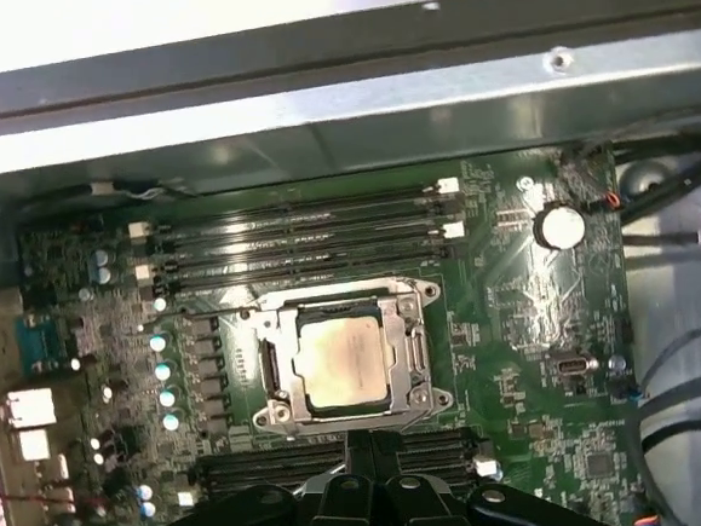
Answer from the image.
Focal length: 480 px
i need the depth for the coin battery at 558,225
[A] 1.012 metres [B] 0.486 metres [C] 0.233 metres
C
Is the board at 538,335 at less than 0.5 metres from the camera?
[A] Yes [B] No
A
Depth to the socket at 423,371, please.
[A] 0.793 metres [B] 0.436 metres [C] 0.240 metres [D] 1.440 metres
C
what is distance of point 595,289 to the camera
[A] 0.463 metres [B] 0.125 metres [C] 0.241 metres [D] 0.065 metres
C
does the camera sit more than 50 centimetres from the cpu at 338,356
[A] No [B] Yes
A
